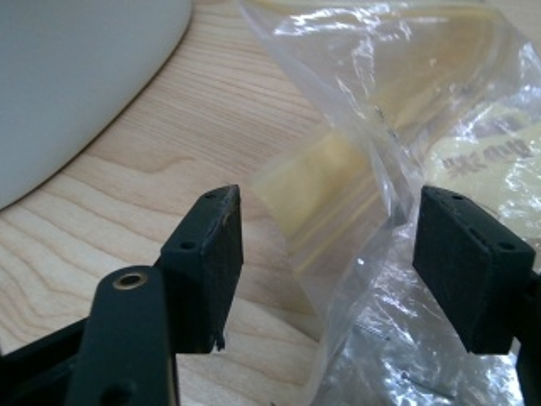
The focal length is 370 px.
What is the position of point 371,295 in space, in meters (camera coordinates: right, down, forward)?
(0.028, 0.025, 0.099)

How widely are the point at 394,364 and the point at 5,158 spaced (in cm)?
15.1

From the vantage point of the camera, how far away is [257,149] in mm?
146

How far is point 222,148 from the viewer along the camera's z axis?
0.494ft

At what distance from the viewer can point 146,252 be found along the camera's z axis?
0.439 ft

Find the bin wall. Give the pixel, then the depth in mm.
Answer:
(34, 93), 136 mm

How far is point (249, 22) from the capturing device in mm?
181

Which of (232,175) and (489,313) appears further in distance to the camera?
(232,175)

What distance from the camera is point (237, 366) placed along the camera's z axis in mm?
108

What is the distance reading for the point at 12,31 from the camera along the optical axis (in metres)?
0.12

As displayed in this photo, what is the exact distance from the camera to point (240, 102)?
6.34 inches

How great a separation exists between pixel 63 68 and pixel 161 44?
4.9 cm

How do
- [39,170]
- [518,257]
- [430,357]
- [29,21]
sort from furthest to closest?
1. [39,170]
2. [29,21]
3. [430,357]
4. [518,257]

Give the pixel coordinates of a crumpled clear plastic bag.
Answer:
(416, 127)

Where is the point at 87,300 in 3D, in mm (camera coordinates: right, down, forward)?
(-62, 33, 130)

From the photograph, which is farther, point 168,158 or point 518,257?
point 168,158

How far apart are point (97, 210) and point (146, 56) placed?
7.2 cm

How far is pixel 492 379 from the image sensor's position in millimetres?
77

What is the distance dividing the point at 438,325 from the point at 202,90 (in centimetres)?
13.7
